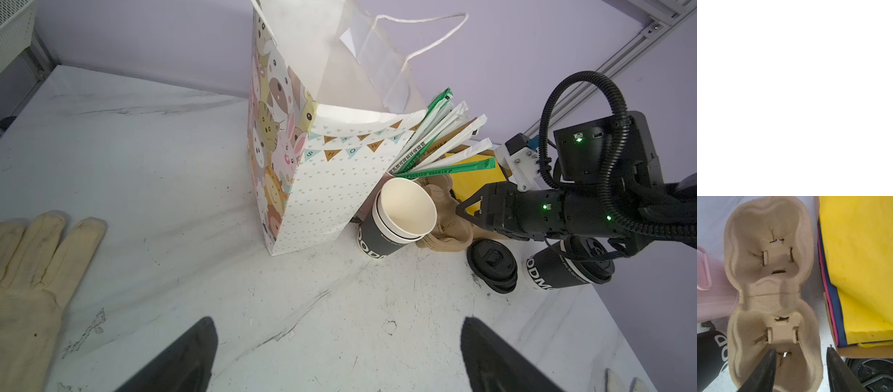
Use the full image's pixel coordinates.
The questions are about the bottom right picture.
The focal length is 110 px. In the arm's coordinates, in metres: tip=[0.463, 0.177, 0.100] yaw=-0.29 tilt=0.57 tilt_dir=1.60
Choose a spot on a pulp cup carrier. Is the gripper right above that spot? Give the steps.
Pulp cup carrier: pixel (771, 290)
Where the gripper would land: (802, 344)
Offset right in the picture: about -0.033 m
Offset up in the picture: about 0.052 m
Picture right, in the arm's axes = (cos(yaw), sin(yaw)) = (cos(-0.29), sin(-0.29)) = (0.958, -0.286)
Picture up, in the arm's axes = (-sin(yaw), cos(yaw)) = (0.286, 0.958)
Move = offset right * picture right + offset up * picture up = -0.033 * (0.958, -0.286) + 0.052 * (0.286, 0.958) = (-0.017, 0.059) m
Target = tip + move = (0.463, 0.177) + (-0.017, 0.059) = (0.446, 0.236) m
Distance to move = sqrt((-0.017)^2 + 0.059^2) = 0.061 m
Lined up (within 0.02 m)? 0.061 >= 0.02, so no
